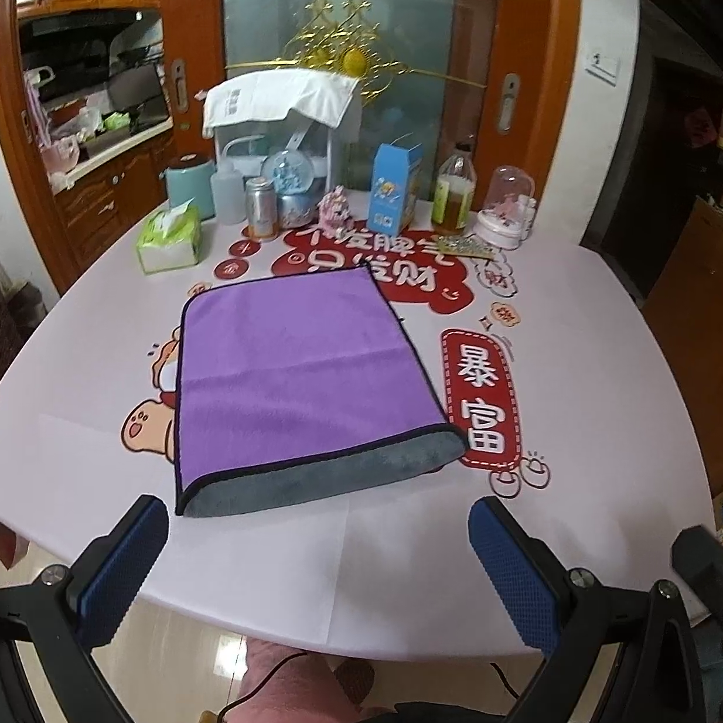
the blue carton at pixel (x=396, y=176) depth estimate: 53.0 centimeters
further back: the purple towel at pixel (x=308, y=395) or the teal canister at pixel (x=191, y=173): The teal canister
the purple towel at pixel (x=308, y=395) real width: 29.4 centimeters
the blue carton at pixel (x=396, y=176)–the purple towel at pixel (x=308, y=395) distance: 43.0 centimeters
